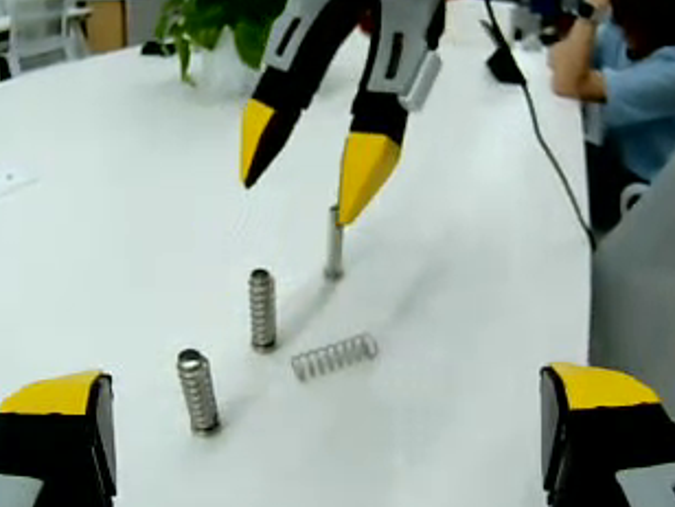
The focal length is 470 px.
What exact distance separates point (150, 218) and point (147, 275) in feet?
0.289

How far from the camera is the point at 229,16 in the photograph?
2.087 ft

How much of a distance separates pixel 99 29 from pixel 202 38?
14.397 feet

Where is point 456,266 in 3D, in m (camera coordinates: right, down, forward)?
(0.099, 0.013, 0.377)

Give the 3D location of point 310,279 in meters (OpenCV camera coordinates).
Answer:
(-0.021, 0.020, 0.354)

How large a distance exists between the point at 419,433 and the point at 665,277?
0.697 ft

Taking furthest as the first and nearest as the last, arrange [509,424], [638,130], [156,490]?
[638,130] → [509,424] → [156,490]

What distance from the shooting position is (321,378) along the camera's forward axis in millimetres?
275

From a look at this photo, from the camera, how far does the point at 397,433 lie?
0.244 meters

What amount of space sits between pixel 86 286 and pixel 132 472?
0.170 meters

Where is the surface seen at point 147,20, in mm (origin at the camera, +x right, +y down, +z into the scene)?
(-2051, -2421, 4201)

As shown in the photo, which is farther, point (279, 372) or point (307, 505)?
point (279, 372)

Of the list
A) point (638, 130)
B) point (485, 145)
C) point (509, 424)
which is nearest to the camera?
point (509, 424)

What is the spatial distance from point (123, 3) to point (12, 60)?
2186 millimetres

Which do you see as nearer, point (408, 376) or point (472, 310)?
point (408, 376)

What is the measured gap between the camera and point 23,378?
23.9 cm

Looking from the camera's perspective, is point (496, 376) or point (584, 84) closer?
point (496, 376)

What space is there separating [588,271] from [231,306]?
0.301m

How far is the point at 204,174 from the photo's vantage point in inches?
19.47

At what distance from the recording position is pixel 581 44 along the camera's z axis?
81.1 cm

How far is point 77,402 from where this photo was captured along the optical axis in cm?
8.8

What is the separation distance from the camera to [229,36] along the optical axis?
0.680m

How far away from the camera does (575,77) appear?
839mm
